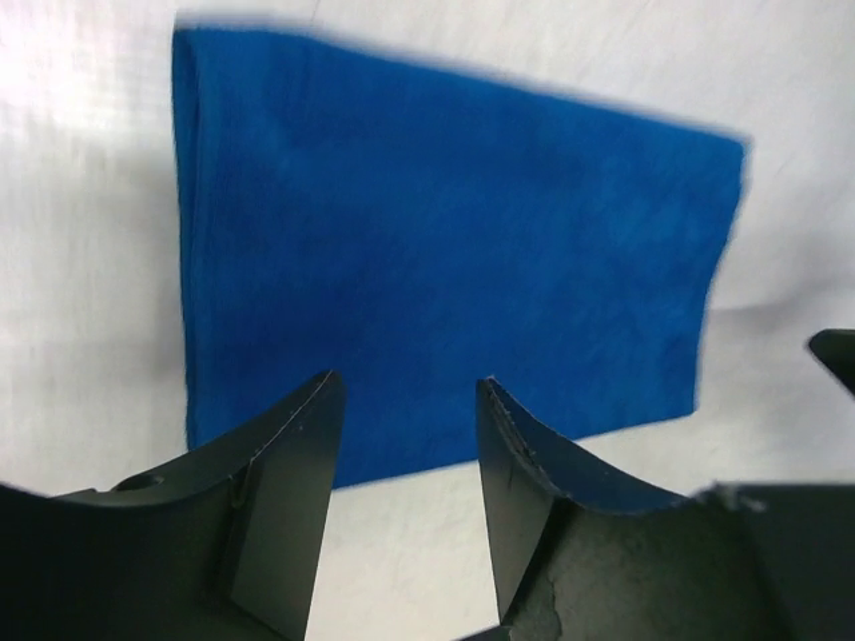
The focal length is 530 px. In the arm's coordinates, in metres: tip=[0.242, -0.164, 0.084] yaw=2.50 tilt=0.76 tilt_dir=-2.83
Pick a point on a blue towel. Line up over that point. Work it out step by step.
Blue towel: at (417, 230)
Going straight down, the gripper lands at: (332, 327)
Offset right in the image ≈ 0.036 m
Offset up in the image ≈ 0.036 m
Image right, in the arm's axes = (cos(yaw), sin(yaw)) = (cos(2.50), sin(2.50)) = (-0.801, 0.598)
Image up, in the arm's axes = (-sin(yaw), cos(yaw)) = (-0.598, -0.801)
Move = offset right × image right + offset up × image up = 0.036 × (-0.801, 0.598) + 0.036 × (-0.598, -0.801) = (-0.050, -0.007) m
New position = tip + move = (0.242, -0.164) + (-0.050, -0.007) = (0.192, -0.171) m
Distance to move = √((-0.050)² + (-0.007)²) = 0.050 m
Lined up before the move (within 0.02 m)? 0.050 ≥ 0.02, so no
